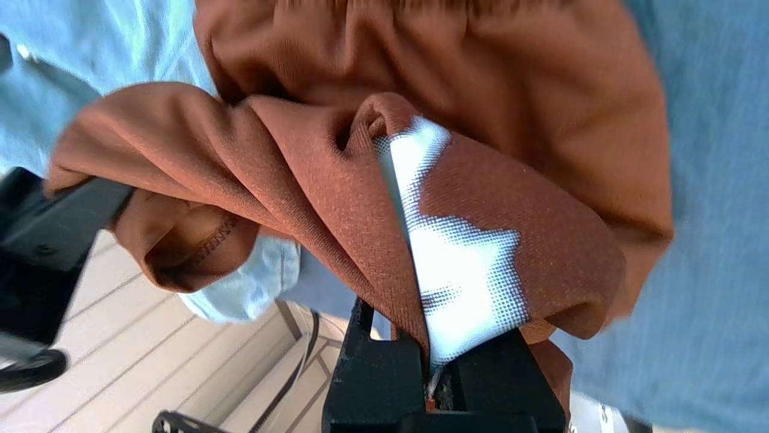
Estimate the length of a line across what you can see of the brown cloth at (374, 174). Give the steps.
Physical size ≈ 22.4 cm
Opposite edges: (49, 174), (668, 174)
Size in the image = 668 - 49 = 619 px
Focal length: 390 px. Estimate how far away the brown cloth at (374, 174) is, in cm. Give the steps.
Distance from the camera = focal length * physical size / size in the image = 390 * 22.4 / 619 = 14.1 cm
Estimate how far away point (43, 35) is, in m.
0.301
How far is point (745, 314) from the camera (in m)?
0.181
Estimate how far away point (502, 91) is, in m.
0.143
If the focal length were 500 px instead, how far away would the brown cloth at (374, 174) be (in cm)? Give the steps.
Distance from the camera = focal length * physical size / size in the image = 500 * 22.4 / 619 = 18.1 cm
